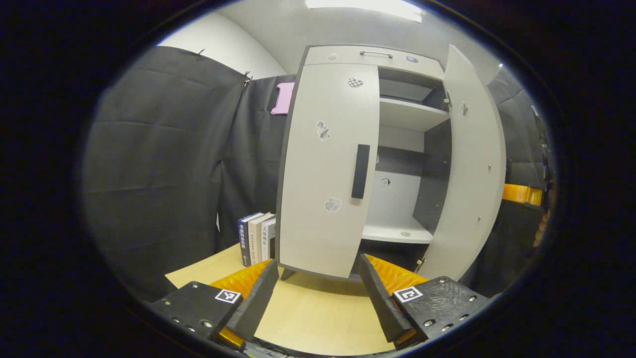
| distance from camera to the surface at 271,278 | 11.5 cm |
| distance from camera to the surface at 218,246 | 99.7 cm |
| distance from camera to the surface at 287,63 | 175.3 cm |
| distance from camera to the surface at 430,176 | 52.9 cm |
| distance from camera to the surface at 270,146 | 104.7 cm |
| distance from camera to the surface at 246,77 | 108.5 cm |
